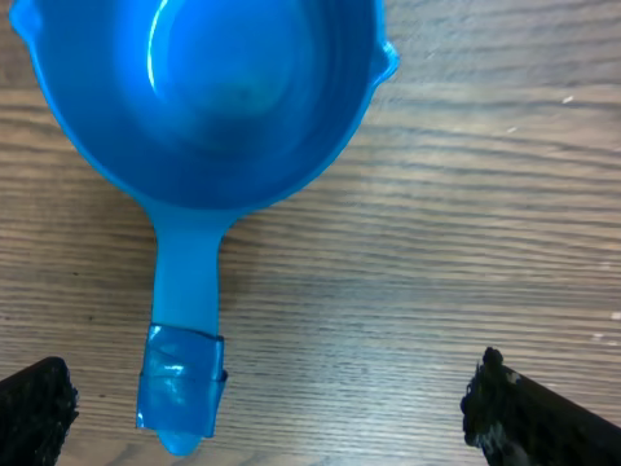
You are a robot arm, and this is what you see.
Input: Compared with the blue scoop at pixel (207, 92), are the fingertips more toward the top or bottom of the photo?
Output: The fingertips are closer to the bottom edge than the blue scoop at pixel (207, 92).
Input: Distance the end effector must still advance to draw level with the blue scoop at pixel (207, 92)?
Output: That'd be 0.082 metres.
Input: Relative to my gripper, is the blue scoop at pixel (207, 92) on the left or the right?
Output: Left, that's it.
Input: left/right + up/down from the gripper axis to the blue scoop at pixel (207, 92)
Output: Shift 0.024 metres left and 0.052 metres up.
